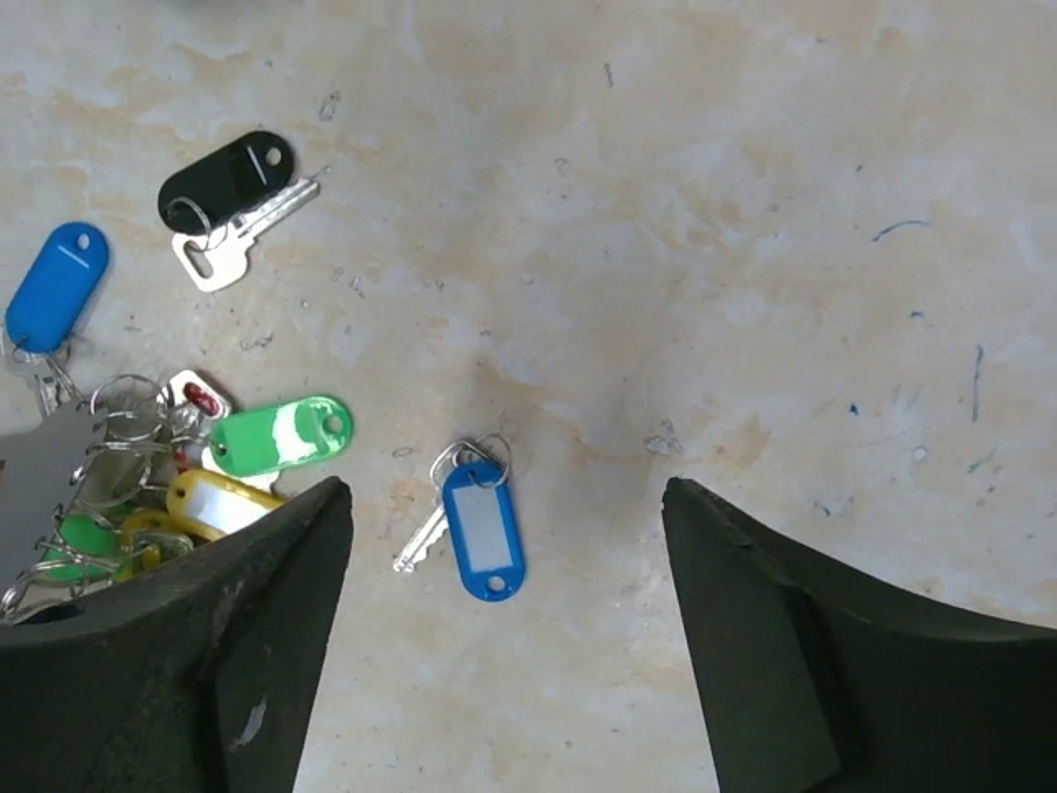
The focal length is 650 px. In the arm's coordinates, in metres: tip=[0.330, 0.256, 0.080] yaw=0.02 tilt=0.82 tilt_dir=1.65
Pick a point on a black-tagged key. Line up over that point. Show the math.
Black-tagged key: at (251, 169)
Going straight down, the gripper lands at: (528, 451)
Offset right in the image ~ -0.090 m
Offset up in the image ~ 0.093 m
Image right, in the arm's axes = (cos(yaw), sin(yaw)) = (cos(0.02), sin(0.02)) = (1.000, 0.020)
Image up, in the arm's axes = (-sin(yaw), cos(yaw)) = (-0.020, 1.000)
Move = offset right * image right + offset up * image up = -0.090 * (1.000, 0.020) + 0.093 * (-0.020, 1.000) = (-0.092, 0.091) m
New position = tip + move = (0.330, 0.256) + (-0.092, 0.091) = (0.238, 0.347) m
Distance to move = sqrt((-0.092)**2 + 0.091**2) = 0.129 m
Already lined up (within 0.02 m)? 0.129 >= 0.02, so no
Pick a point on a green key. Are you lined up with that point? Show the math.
Green key: at (306, 430)
Going straight down, the gripper lands at: (528, 451)
Offset right in the image ~ -0.075 m
Offset up in the image ~ 0.006 m
Image right, in the arm's axes = (cos(yaw), sin(yaw)) = (cos(0.02), sin(0.02)) = (1.000, 0.020)
Image up, in the arm's axes = (-sin(yaw), cos(yaw)) = (-0.020, 1.000)
Move = offset right * image right + offset up * image up = -0.075 * (1.000, 0.020) + 0.006 * (-0.020, 1.000) = (-0.075, 0.005) m
New position = tip + move = (0.330, 0.256) + (-0.075, 0.005) = (0.255, 0.261) m
Distance to move = sqrt((-0.075)**2 + 0.005**2) = 0.075 m
Lined up (within 0.02 m)? 0.075 >= 0.02, so no
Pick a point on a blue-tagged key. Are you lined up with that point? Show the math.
Blue-tagged key: at (50, 301)
Going straight down, the gripper lands at: (528, 451)
Offset right in the image ~ -0.163 m
Offset up in the image ~ 0.050 m
Image right, in the arm's axes = (cos(yaw), sin(yaw)) = (cos(0.02), sin(0.02)) = (1.000, 0.020)
Image up, in the arm's axes = (-sin(yaw), cos(yaw)) = (-0.020, 1.000)
Move = offset right * image right + offset up * image up = -0.163 * (1.000, 0.020) + 0.050 * (-0.020, 1.000) = (-0.164, 0.047) m
New position = tip + move = (0.330, 0.256) + (-0.164, 0.047) = (0.166, 0.303) m
Distance to move = sqrt((-0.164)**2 + 0.047**2) = 0.171 m
Lined up (within 0.02 m)? 0.171 >= 0.02, so no
